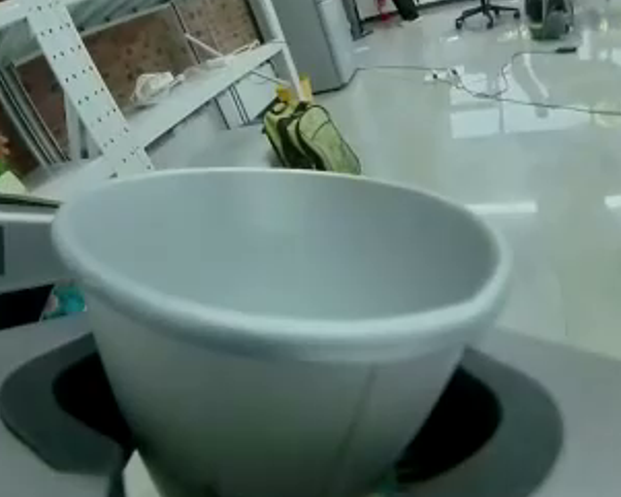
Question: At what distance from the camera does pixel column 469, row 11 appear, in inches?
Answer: 88.3 in.

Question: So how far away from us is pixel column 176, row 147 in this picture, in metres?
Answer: 1.473 m.

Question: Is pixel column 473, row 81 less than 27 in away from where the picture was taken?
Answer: No.

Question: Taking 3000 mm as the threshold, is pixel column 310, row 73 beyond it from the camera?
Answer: No.

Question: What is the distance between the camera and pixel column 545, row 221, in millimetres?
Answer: 839 mm.

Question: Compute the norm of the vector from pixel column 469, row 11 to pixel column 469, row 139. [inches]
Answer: 85.3 in.

